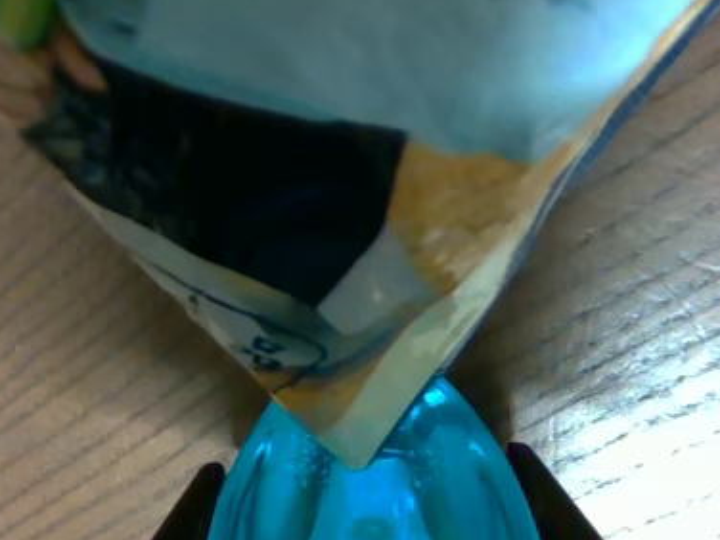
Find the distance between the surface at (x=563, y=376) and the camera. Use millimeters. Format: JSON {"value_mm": 96}
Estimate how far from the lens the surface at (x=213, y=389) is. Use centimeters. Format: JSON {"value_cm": 10.5}
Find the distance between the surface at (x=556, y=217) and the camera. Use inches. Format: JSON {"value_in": 3.5}
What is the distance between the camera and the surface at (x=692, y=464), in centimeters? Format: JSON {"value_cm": 9.7}
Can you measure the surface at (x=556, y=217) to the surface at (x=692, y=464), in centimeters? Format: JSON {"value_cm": 4.6}
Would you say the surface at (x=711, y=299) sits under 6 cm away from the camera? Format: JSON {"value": false}
